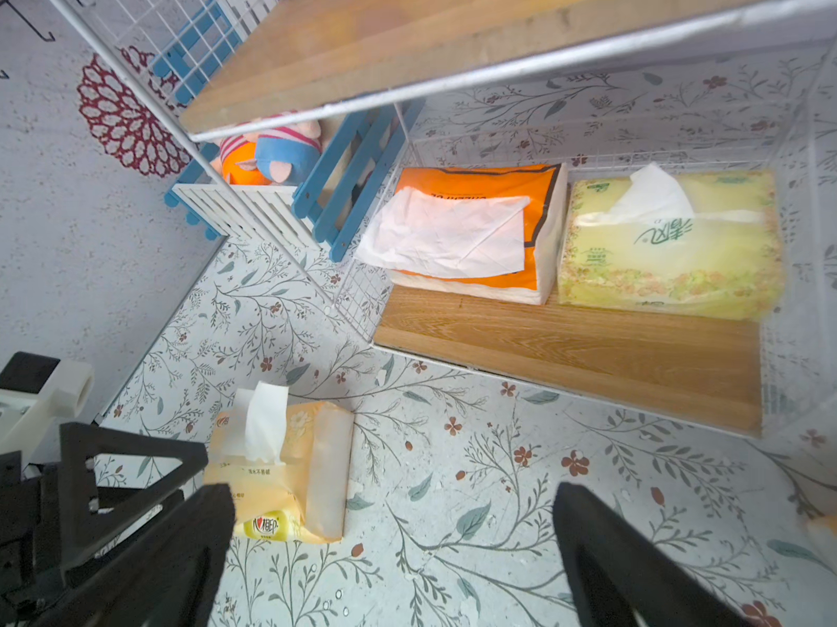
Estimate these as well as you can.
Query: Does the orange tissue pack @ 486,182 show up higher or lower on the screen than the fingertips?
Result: higher
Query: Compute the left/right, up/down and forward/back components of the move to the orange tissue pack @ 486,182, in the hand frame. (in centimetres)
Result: right 8.0, up 4.2 and forward 26.1
